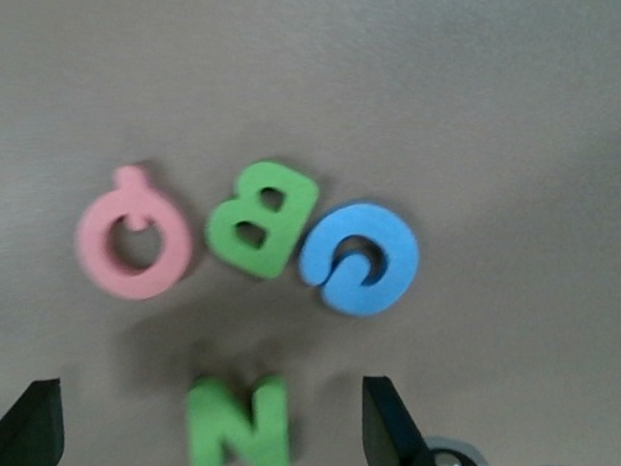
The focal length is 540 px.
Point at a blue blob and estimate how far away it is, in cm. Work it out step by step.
Pixel: (357, 292)
Opposite edges: (322, 298), (399, 217)
Apparent span = √((399 − 322)² + (298 − 217)²) = 112 px
True span ≈ 3.1 cm
Depth = focal length × true span ÷ apparent span = 540 × 3.1 ÷ 112 = 14.9 cm
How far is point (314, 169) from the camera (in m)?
0.16
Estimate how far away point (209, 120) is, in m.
0.16
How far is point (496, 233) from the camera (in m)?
0.15
